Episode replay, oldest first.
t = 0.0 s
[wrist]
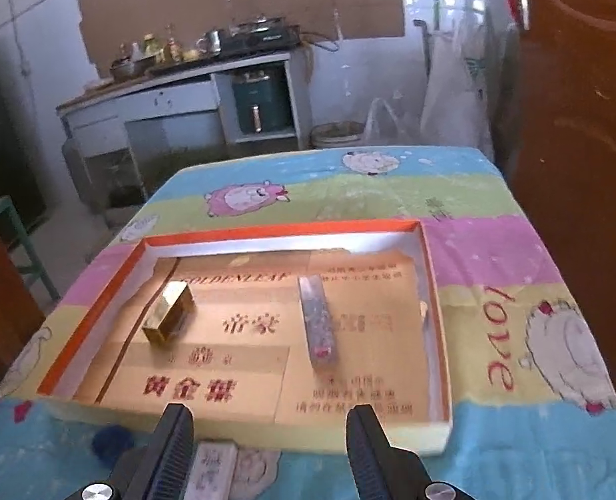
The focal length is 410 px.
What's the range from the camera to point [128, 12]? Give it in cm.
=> about 192.1 cm
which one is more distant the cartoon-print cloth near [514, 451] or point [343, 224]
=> point [343, 224]
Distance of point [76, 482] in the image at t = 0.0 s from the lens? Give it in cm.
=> about 22.0 cm
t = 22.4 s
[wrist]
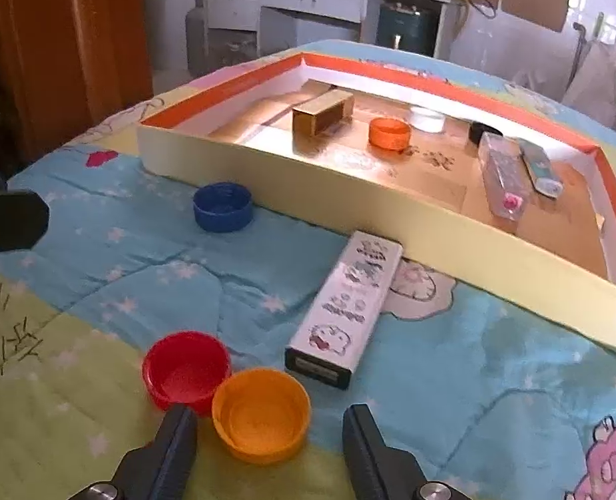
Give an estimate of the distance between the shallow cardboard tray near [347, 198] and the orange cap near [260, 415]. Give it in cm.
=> about 10.9 cm
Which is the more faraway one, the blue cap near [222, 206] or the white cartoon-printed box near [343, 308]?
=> the blue cap
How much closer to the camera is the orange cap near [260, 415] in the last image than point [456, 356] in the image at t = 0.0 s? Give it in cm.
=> 16.3 cm
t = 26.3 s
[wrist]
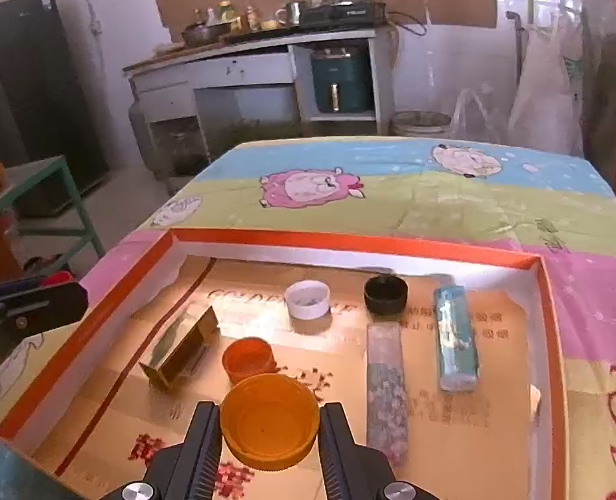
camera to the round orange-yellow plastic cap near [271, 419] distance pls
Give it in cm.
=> about 11.2 cm
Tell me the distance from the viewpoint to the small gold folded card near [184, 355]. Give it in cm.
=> about 24.5 cm
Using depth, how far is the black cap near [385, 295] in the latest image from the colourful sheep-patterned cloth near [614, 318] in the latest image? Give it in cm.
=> about 17.7 cm
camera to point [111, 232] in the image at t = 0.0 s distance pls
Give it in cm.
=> about 208.0 cm
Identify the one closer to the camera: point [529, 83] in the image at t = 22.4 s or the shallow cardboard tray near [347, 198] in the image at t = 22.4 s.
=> the shallow cardboard tray near [347, 198] in the image at t = 22.4 s
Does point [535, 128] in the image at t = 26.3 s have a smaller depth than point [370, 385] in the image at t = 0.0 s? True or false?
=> false
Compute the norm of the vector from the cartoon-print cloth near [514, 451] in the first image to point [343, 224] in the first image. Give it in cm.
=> about 25.8 cm
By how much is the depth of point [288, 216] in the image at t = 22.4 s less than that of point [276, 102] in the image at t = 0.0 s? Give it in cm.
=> 154.7 cm
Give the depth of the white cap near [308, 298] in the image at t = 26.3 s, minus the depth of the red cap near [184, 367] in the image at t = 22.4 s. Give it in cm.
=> 14.5 cm
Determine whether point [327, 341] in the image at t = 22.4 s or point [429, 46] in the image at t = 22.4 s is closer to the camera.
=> point [327, 341] in the image at t = 22.4 s
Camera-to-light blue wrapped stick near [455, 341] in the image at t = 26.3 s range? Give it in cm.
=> about 22.1 cm
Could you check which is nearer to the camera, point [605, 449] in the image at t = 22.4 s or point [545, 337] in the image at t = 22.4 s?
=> point [605, 449] in the image at t = 22.4 s
